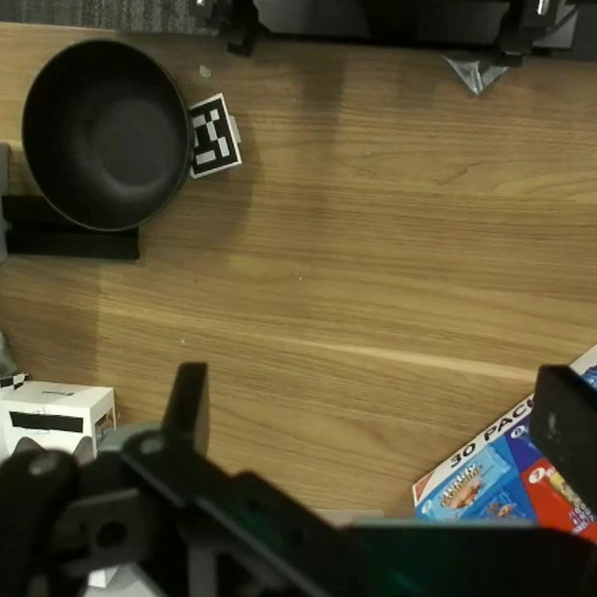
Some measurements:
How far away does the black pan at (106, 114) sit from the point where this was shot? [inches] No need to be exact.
25

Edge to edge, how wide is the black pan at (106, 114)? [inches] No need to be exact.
7

